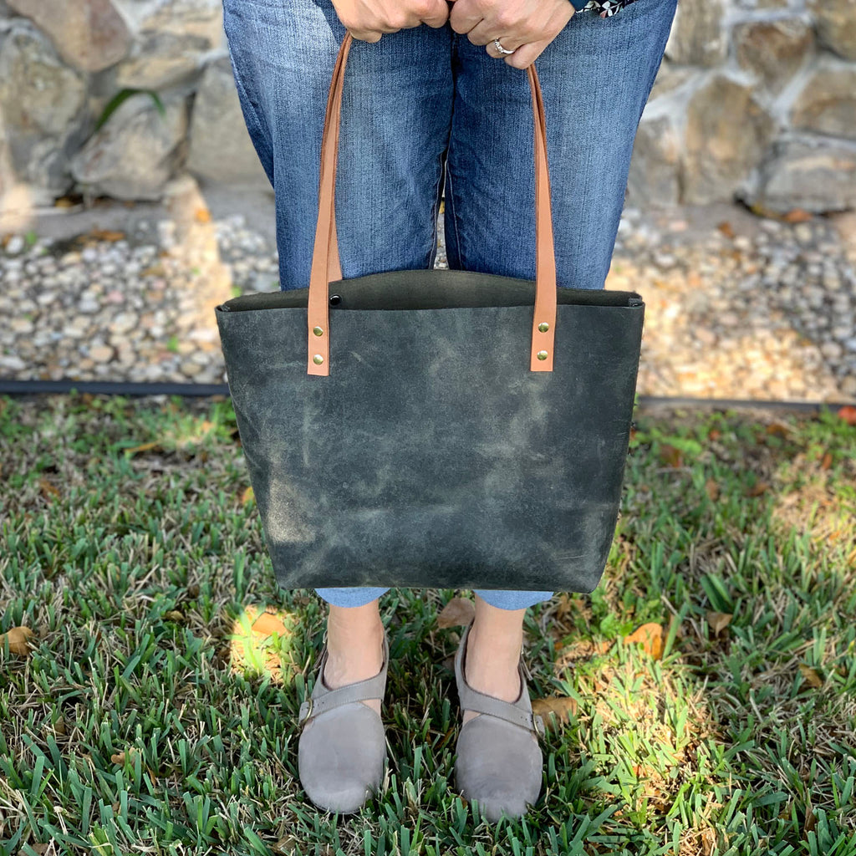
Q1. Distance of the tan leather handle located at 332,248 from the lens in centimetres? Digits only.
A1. 131

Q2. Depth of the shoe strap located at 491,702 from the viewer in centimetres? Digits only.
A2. 153

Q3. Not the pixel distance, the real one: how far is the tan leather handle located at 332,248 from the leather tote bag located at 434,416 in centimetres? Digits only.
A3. 19

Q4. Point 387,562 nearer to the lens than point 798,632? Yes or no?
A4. Yes.

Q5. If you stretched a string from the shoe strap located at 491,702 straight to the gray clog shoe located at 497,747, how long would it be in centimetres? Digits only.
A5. 5

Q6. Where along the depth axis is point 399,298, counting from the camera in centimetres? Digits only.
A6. 132

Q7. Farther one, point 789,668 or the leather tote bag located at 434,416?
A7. point 789,668

